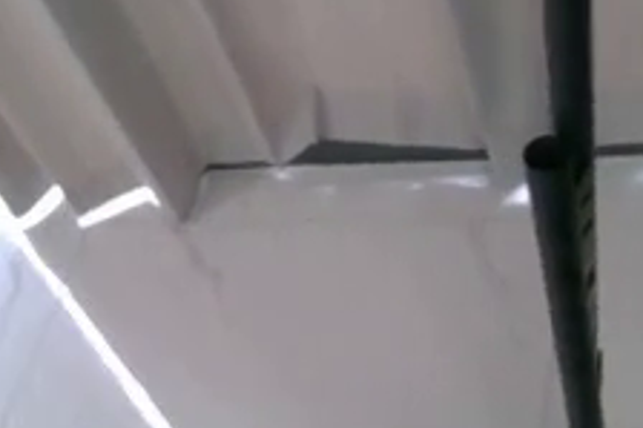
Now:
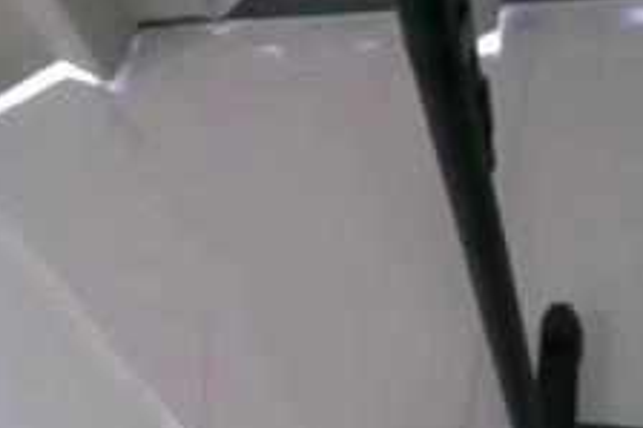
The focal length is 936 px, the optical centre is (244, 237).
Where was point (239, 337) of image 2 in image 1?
out of view
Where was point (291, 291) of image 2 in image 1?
[371, 423]
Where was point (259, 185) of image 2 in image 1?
[332, 322]
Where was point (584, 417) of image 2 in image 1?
out of view
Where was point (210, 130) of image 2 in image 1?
[282, 269]
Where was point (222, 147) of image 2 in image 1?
[295, 286]
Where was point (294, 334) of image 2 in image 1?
out of view
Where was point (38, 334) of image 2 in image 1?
out of view
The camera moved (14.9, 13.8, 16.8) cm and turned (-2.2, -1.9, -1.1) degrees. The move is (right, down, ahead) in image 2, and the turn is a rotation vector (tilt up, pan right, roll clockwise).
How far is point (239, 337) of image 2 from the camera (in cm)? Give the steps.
In image 1: out of view, so can't triangulate
Depth by eye ~ 103.3 cm
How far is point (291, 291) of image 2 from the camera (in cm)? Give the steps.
In image 1: (371, 423)
Lens distortion: small
Without the rotation = (371, 423) rotated by (2.2, 1.9, 1.1) degrees = (399, 389)
Disparity in x = 399 - 291 = 108 px
Pixels from centre = 399 - 244 = 155 px
Depth = (focal length * move right - pixels from centre * move ahead) / disparity = (936 * 14.9 - 155 * 16.8) / 108 = (13946.4 - 2604) / 108 = 11342.4 / 108 = 105.0 cm
